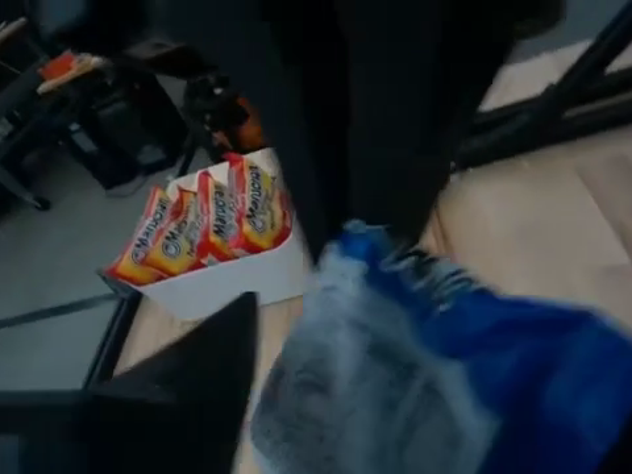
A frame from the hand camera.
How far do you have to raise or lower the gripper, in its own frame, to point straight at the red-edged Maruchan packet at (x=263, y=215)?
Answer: The gripper should go 6.5 cm down.
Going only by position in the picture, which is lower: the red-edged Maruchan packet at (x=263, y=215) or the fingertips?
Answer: In the picture, the fingertips appear lower than the red-edged Maruchan packet at (x=263, y=215).
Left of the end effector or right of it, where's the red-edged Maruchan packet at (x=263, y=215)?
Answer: Looks like left.
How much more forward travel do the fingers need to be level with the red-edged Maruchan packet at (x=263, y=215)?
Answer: About 30.9 cm, forward only.
